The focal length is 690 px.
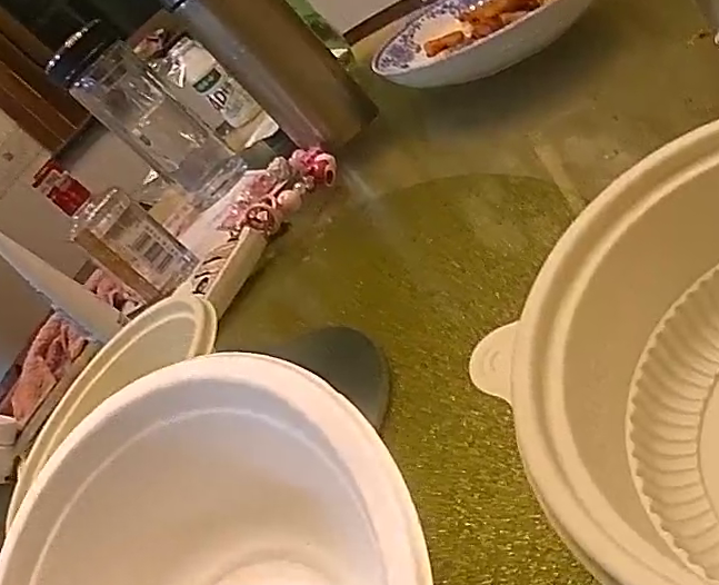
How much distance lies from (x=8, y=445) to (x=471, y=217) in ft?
1.300

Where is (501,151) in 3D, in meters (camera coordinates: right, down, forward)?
(0.074, -0.079, 0.361)

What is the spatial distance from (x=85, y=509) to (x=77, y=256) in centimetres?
172.0

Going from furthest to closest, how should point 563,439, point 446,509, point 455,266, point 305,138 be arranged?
1. point 305,138
2. point 455,266
3. point 446,509
4. point 563,439

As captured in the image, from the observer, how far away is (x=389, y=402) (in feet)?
0.848

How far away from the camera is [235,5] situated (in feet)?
1.444

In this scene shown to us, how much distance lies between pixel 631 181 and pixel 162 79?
50.5 cm

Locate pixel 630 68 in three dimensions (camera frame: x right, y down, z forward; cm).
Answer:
(14.8, -13.7, 35.6)

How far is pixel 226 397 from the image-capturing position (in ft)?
0.507

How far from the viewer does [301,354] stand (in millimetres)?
318

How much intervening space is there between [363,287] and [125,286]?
23.6cm

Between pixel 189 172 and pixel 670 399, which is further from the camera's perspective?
pixel 189 172

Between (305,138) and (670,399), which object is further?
(305,138)

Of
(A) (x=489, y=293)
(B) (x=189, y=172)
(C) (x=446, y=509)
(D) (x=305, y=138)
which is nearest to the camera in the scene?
(C) (x=446, y=509)

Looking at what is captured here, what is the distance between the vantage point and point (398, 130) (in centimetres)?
45.7

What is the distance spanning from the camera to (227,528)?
0.167 m

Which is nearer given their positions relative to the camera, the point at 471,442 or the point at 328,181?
the point at 471,442

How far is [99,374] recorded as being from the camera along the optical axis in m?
0.352

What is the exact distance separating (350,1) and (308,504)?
1.552m

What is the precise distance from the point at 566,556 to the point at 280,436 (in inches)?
3.36

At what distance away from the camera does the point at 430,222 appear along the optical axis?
33.8 cm

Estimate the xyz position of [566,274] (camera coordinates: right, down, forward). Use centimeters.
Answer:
(4.9, -0.6, 16.0)

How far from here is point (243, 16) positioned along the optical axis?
444 mm
